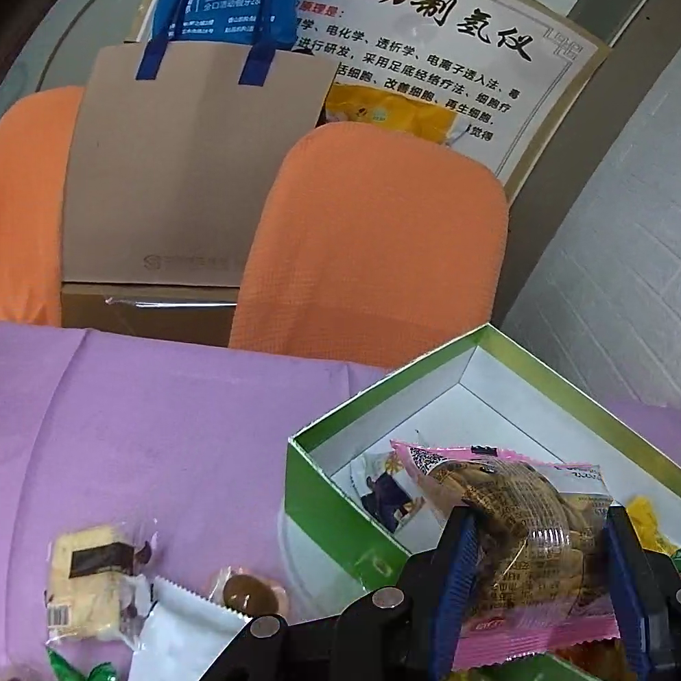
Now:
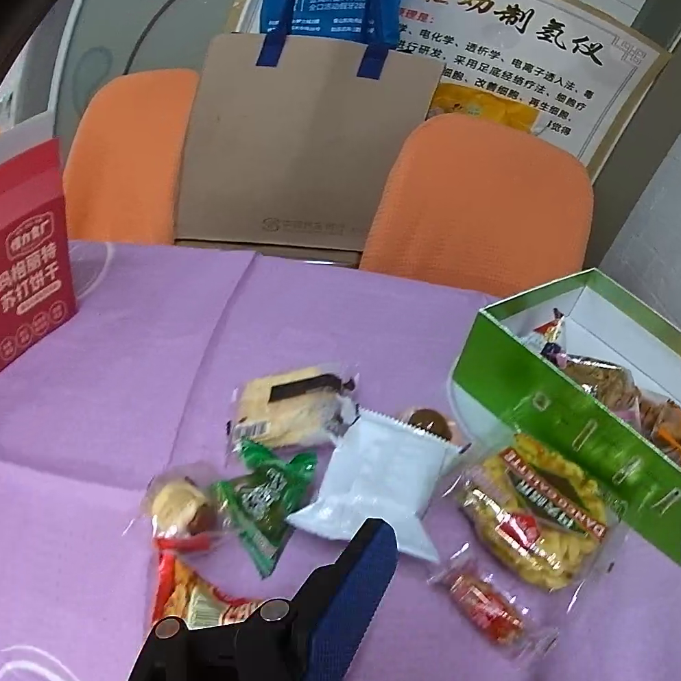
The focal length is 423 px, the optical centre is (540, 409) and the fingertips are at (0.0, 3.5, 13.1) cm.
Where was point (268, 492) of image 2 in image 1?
out of view
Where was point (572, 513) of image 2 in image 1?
out of view
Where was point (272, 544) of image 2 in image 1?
out of view
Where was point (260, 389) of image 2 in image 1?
[64, 552]
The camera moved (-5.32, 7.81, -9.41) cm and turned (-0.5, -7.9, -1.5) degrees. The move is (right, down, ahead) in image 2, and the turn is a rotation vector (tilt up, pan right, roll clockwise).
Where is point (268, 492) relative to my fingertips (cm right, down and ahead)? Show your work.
In image 1: out of view, so can't triangulate
Depth by eye ≈ 16.6 cm
Right of the camera ≈ -12.7 cm
Down from the camera ≈ 3.9 cm
Offset = (right, down, depth) - fingertips = (-12.7, 3.9, 16.6) - (0.0, 3.5, 13.1) = (-12.7, 0.4, 3.5) cm
Between the fingers? no
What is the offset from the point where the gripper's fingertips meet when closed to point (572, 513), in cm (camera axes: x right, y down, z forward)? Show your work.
In image 1: out of view, so can't triangulate
Depth by eye ≈ 24.6 cm
Right of the camera ≈ 2.0 cm
Down from the camera ≈ 6.2 cm
Offset = (right, down, depth) - fingertips = (2.0, 6.2, 24.6) - (0.0, 3.5, 13.1) = (2.0, 2.7, 11.5) cm
Between the fingers? no
